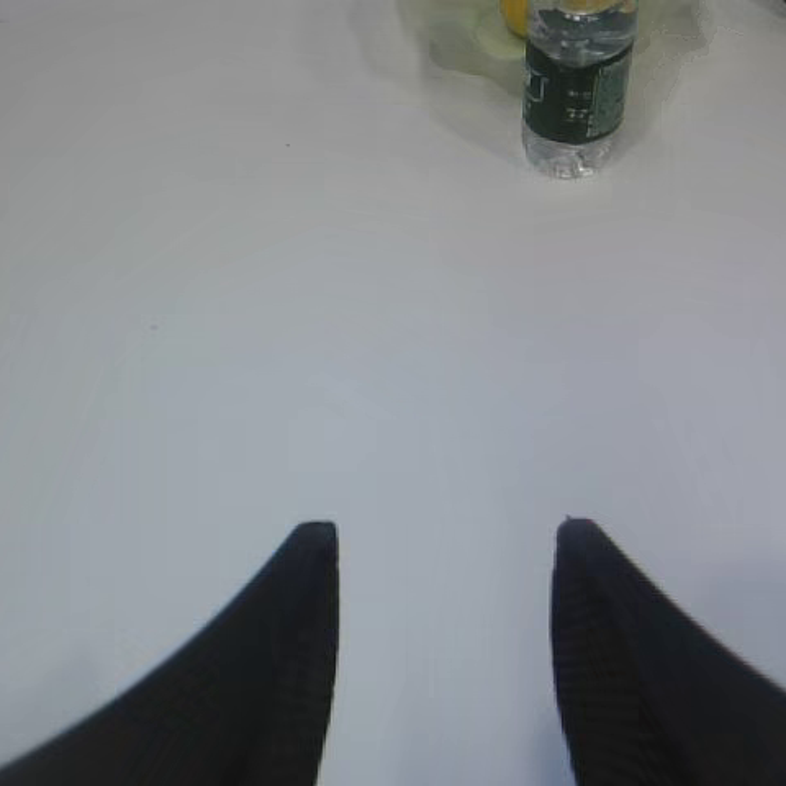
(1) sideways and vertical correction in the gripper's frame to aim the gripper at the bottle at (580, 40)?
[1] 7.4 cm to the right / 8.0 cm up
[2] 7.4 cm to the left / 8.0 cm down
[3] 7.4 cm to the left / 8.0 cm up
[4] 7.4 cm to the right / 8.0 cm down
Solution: 1
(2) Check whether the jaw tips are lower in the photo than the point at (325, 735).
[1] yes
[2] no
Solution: 2
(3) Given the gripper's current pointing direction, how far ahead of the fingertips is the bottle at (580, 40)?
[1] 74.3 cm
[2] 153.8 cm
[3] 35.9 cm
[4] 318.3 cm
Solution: 3
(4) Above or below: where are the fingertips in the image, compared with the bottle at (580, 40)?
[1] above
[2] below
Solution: 2
